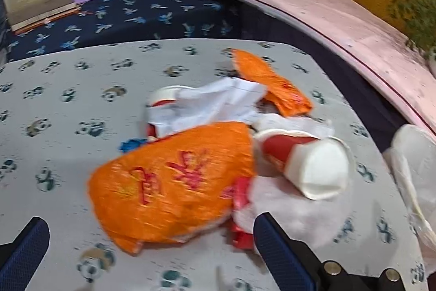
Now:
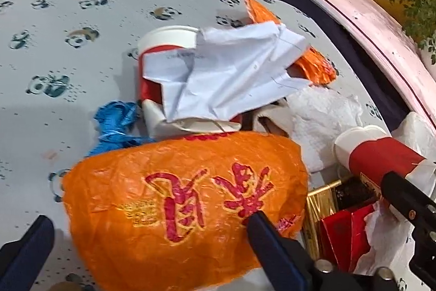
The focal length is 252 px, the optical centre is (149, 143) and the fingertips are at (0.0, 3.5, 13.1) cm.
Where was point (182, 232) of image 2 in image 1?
[149, 198]
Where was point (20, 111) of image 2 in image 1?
[71, 145]
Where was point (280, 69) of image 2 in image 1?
[244, 109]
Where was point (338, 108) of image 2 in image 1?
[308, 130]
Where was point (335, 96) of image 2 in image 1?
[308, 122]
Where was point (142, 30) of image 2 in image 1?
[155, 87]
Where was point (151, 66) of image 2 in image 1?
[153, 115]
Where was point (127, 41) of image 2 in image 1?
[146, 95]
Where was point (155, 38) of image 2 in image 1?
[159, 96]
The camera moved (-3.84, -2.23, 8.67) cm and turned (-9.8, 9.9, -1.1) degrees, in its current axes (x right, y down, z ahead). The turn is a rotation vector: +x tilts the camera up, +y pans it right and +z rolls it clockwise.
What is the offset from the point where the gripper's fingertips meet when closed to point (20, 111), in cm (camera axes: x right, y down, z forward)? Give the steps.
Match in image 1: (71, 145)
Lens distortion: too large to triangulate
Depth by eye ≈ 17.7 cm
Right of the camera ≈ -10.1 cm
Down from the camera ≈ -2.5 cm
From the fingertips = (right, down, depth) - fingertips = (-10.1, -2.5, 17.7) - (0.0, 3.5, 13.1) = (-10.1, -6.0, 4.6) cm
Would closing now pinch that exact spot? no
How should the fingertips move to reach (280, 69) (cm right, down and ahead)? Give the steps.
Match in image 1: (244, 109)
Lens distortion: too large to triangulate
Depth by eye ≈ 14.7 cm
Right of the camera ≈ 8.8 cm
Down from the camera ≈ -4.9 cm
From the fingertips = (right, down, depth) - fingertips = (8.8, -4.9, 14.7) - (0.0, 3.5, 13.1) = (8.8, -8.4, 1.6) cm
Would closing now pinch that exact spot? no
